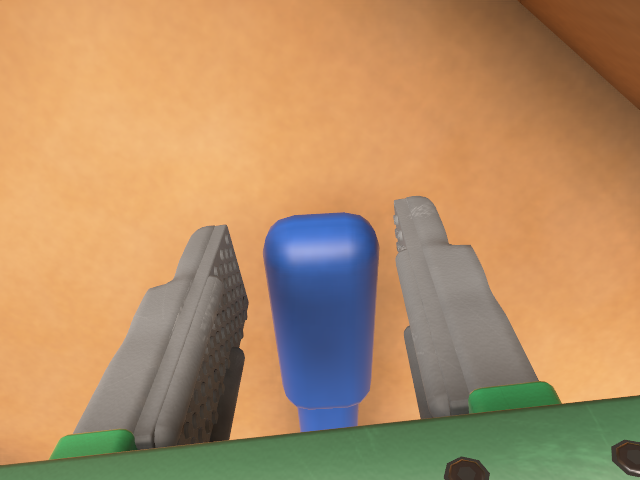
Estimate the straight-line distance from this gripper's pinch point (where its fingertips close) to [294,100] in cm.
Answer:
9.5

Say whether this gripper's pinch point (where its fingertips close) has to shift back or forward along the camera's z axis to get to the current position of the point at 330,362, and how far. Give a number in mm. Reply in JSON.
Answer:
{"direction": "forward", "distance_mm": 43}

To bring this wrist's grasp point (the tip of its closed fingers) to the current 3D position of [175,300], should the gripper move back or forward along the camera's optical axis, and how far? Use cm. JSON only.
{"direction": "back", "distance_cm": 3.8}

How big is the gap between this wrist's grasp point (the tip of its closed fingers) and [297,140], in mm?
92

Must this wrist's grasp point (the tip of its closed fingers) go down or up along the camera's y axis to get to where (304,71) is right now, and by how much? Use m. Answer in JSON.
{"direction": "up", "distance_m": 0.073}

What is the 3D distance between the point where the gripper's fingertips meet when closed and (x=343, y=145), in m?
0.092

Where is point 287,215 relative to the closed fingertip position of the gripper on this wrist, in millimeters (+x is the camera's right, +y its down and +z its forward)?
(-15, -16, 97)

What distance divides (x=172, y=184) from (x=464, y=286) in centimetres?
17.2

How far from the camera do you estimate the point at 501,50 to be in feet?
0.700

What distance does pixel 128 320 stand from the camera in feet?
0.921

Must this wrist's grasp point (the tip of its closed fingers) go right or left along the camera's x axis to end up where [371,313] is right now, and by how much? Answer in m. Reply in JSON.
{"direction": "right", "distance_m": 0.019}

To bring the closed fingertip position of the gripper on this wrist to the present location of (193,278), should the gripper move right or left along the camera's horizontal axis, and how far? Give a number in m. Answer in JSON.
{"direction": "left", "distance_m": 0.029}

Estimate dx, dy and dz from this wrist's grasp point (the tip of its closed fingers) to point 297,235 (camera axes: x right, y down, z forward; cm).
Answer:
(-0.6, -0.5, 0.9)

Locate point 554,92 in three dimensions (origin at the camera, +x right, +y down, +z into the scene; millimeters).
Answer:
(98, -62, 221)

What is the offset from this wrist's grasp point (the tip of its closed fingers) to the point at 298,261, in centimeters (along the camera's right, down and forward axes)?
(-0.6, 0.3, 0.7)

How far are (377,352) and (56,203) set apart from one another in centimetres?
17.9

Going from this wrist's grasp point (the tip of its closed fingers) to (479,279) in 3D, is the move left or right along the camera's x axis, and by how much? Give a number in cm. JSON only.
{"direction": "right", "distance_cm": 3.2}

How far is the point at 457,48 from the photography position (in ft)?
0.699

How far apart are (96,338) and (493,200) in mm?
218

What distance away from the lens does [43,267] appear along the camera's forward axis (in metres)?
0.265
